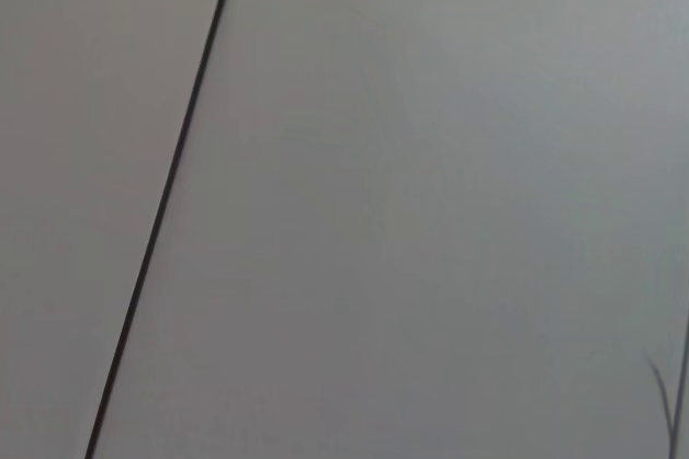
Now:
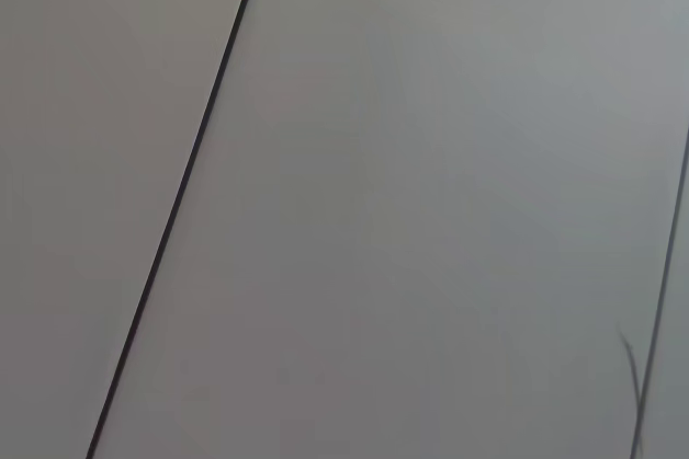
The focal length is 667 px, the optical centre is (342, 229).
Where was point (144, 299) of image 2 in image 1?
[113, 368]
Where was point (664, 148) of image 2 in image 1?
[685, 150]
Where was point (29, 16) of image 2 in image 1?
out of view
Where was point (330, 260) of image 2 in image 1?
[325, 304]
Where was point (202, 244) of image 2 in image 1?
[177, 299]
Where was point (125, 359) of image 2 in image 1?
[95, 439]
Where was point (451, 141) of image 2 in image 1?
[453, 160]
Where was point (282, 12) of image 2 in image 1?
[256, 26]
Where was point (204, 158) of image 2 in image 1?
[175, 200]
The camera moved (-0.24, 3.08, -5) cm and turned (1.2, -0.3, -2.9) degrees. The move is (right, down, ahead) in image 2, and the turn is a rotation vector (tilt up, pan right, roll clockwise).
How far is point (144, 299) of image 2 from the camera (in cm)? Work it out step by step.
In image 1: (113, 368)
Lens distortion: small
Corrected for the turn = (113, 368) rotated by (-1.2, 0.3, 2.9) degrees = (109, 371)
Parallax in y = 371 - 299 = 72 px
Pixels from centre = 371 - 229 = 142 px
Depth = (focal length * move down - pixels from centre * move ahead) / parallax = (667 * 3.08 - 142 * (-5)) / 72 = (2054.36 - (-710)) / 72 = 2764.36 / 72 = 38.4 cm
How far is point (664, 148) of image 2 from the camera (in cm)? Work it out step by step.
In image 1: (685, 150)
Lens distortion: small
Corrected for the turn = (685, 150) rotated by (-1.2, 0.3, 2.9) degrees = (692, 181)
Parallax in y = 181 - 148 = 33 px
Pixels from centre = 181 - 229 = -48 px
Depth = (focal length * move down - pixels from centre * move ahead) / parallax = (667 * 3.08 - (-48) * (-5)) / 33 = (2054.36 - 240) / 33 = 1814.36 / 33 = 55.0 cm
